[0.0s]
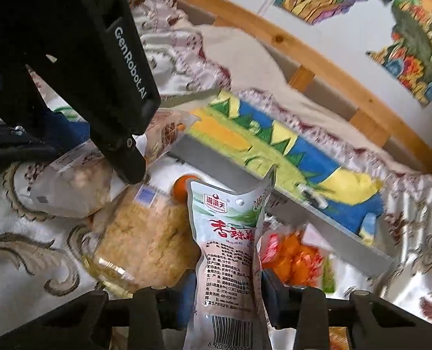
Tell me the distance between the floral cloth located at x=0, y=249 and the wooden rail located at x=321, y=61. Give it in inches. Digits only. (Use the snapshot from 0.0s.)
29.3

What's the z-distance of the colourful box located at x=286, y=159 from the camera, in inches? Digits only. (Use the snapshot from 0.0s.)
18.8

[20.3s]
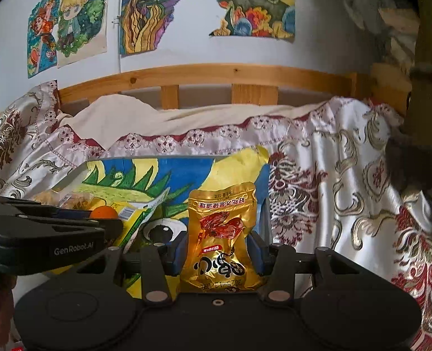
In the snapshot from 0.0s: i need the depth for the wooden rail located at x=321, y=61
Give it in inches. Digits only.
25.9

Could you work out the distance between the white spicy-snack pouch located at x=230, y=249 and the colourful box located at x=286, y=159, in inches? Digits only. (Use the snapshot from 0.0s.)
13.8

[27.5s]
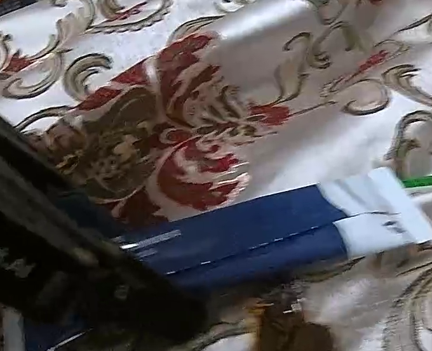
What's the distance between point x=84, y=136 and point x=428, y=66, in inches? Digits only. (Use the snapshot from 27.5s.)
8.8

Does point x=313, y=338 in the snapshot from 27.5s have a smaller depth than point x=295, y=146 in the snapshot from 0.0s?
Yes

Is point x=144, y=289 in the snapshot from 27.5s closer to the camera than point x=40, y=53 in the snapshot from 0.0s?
No

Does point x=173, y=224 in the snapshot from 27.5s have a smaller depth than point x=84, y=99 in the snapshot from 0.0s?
No

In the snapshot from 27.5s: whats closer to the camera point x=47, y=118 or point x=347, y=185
point x=347, y=185

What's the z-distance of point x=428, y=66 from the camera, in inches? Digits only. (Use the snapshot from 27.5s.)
11.7

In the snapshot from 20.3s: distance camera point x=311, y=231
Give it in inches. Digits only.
7.9

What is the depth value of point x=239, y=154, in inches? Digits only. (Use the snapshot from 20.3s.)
12.6

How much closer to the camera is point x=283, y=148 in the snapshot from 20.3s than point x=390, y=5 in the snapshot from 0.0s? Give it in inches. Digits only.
8.6

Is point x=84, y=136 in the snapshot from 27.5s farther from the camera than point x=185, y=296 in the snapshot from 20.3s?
Yes

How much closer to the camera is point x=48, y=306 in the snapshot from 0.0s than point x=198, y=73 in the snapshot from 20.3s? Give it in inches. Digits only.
14.2

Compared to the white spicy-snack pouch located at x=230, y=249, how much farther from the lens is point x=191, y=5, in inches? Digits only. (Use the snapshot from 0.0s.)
21.4

